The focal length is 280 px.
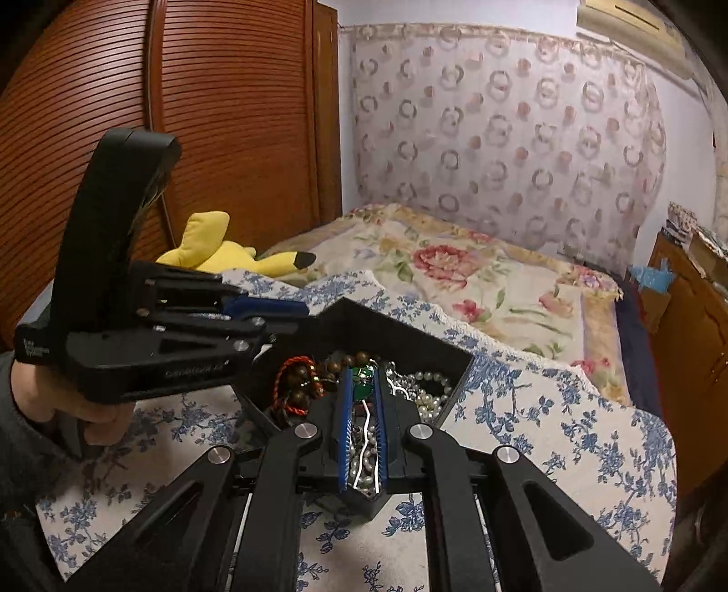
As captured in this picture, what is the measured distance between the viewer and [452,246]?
3.683 feet

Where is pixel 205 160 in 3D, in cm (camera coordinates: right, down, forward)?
(-51.3, -48.1, 72.0)

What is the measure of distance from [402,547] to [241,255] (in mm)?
691

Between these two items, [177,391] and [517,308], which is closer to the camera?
[177,391]

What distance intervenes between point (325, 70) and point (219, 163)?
1.353 m

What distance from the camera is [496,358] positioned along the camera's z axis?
0.596 meters

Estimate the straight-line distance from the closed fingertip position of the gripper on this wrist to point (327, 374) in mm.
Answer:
113

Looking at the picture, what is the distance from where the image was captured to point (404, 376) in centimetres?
22.6

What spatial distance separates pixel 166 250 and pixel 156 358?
35.23 inches

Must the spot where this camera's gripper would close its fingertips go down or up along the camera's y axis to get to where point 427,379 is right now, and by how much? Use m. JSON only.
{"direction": "down", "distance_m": 0.023}

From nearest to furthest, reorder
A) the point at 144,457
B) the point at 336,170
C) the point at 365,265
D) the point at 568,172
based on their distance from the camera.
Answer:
the point at 144,457, the point at 365,265, the point at 568,172, the point at 336,170

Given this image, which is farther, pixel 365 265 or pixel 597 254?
pixel 597 254

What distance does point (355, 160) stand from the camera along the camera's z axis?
204.8 cm

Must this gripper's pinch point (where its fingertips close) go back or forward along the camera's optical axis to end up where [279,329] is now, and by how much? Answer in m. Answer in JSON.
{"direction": "forward", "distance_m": 0.021}

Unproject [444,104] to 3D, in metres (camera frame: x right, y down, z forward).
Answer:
(0.553, -1.358, 1.468)

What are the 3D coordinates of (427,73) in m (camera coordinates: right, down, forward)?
(0.440, -1.597, 1.380)

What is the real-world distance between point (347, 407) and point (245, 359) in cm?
5.0

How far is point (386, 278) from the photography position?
90.6 cm

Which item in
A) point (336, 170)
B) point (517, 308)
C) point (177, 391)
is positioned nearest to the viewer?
point (177, 391)

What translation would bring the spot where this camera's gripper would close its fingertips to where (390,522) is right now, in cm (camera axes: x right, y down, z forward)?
(1.7, 10.7, 1.7)

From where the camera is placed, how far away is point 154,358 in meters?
0.082

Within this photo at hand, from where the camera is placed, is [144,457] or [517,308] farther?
[517,308]

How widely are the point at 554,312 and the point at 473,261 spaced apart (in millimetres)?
381

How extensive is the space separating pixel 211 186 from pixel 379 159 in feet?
4.953

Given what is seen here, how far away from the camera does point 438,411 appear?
0.656 feet

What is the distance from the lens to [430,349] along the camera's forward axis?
0.215 m

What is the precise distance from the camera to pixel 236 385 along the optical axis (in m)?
0.182
